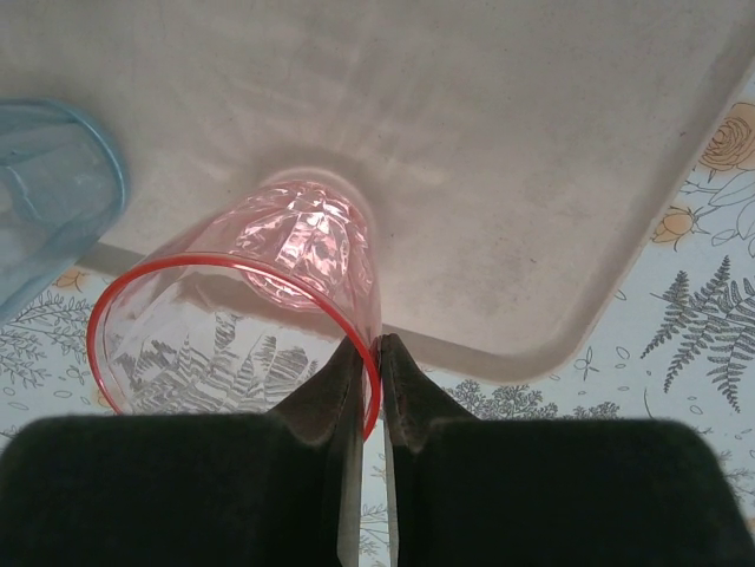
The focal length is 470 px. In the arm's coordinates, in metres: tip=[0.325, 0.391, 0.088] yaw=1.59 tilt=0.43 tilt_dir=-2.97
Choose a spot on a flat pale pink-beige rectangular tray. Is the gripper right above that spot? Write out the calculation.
Flat pale pink-beige rectangular tray: at (531, 177)
Where the gripper would land: (387, 256)
Error right in the picture ~ 0.060 m
Error up in the picture ~ 0.037 m
Picture right, in the arm's axes = (cos(yaw), sin(yaw)) = (cos(1.59), sin(1.59)) = (-0.019, 1.000)
Picture up, in the arm's axes = (-sin(yaw), cos(yaw)) = (-1.000, -0.019)
Move = error right * picture right + error up * picture up = 0.060 * (-0.019, 1.000) + 0.037 * (-1.000, -0.019) = (-0.038, 0.059) m
New position = tip + move = (0.325, 0.391) + (-0.038, 0.059) = (0.287, 0.450) m
Distance to move = sqrt((-0.038)**2 + 0.059**2) = 0.070 m
Lined up (within 0.02 m)? 0.070 >= 0.02, so no
